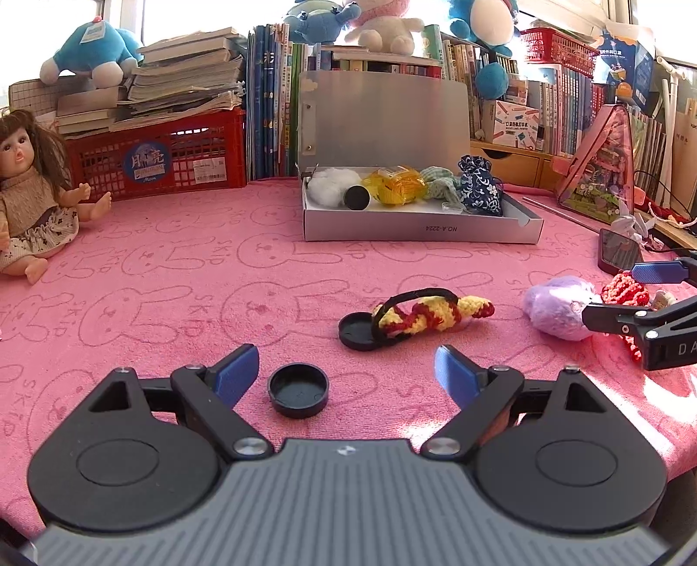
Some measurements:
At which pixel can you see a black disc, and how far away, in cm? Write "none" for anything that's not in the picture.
(355, 333), 22.0 centimetres

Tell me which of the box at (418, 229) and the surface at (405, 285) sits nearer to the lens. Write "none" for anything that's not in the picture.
the surface at (405, 285)

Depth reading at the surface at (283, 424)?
15.7 centimetres

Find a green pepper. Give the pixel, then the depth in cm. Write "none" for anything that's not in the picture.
none

